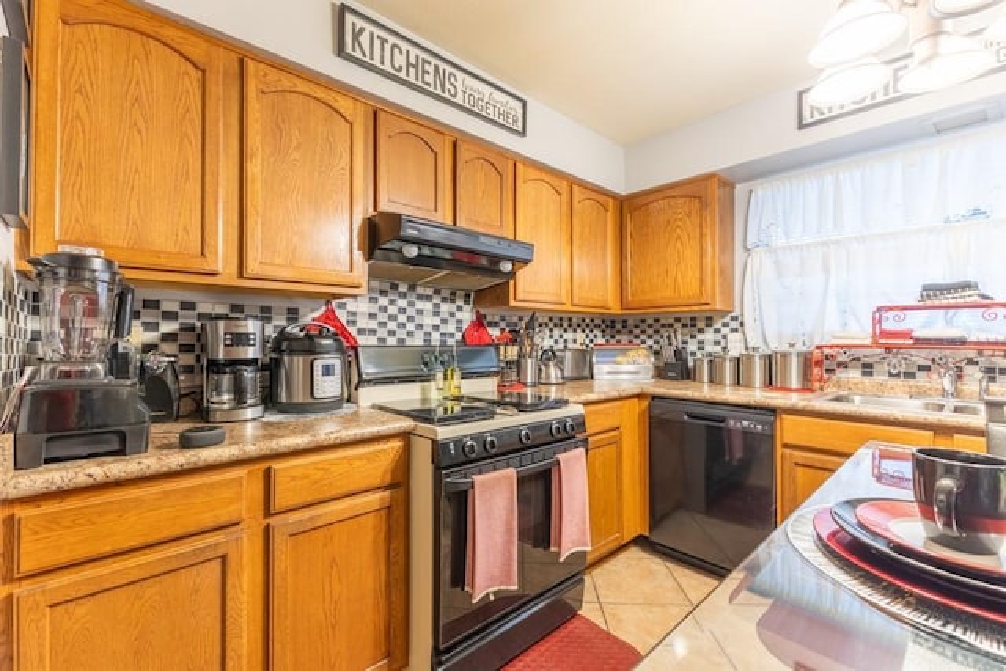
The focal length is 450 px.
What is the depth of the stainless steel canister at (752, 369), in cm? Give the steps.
Edge pixels: (755, 350), (755, 388)
Actual span ≈ 20.4 cm
Span in the image = 388 - 350 = 38 px
Depth = focal length * actual span / span in the image = 450 * 20.4 / 38 = 241.6 cm
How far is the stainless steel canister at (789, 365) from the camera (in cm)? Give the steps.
Edge pixels: (791, 345), (791, 390)
Actual span ≈ 23.4 cm
Span in the image = 390 - 345 = 45 px
Depth = focal length * actual span / span in the image = 450 * 23.4 / 45 = 234.0 cm
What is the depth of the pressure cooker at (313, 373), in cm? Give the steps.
Edge pixels: (308, 322), (308, 413)
Actual span ≈ 31.4 cm
Span in the image = 413 - 322 = 91 px
Depth = focal length * actual span / span in the image = 450 * 31.4 / 91 = 155.3 cm
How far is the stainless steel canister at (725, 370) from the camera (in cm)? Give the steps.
Edge pixels: (725, 354), (725, 386)
Actual span ≈ 18.2 cm
Span in the image = 386 - 354 = 32 px
Depth = focal length * actual span / span in the image = 450 * 18.2 / 32 = 255.9 cm
